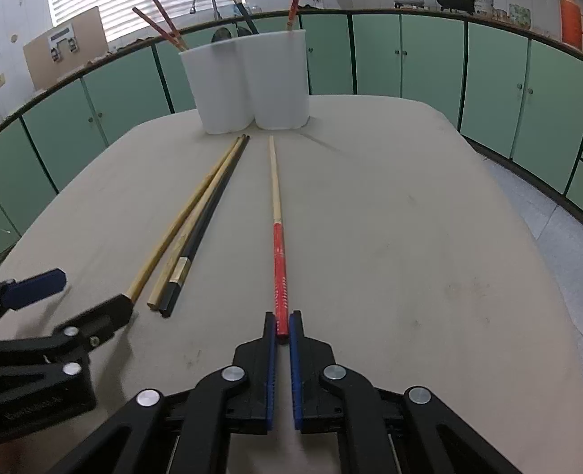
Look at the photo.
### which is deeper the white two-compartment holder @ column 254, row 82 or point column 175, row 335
The white two-compartment holder @ column 254, row 82

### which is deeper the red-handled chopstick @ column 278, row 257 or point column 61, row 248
Point column 61, row 248

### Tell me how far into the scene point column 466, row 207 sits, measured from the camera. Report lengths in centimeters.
17.8 cm

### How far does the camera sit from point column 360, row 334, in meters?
0.121 m

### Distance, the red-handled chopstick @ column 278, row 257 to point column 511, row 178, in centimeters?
150.9 cm

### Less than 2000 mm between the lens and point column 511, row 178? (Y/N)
Y

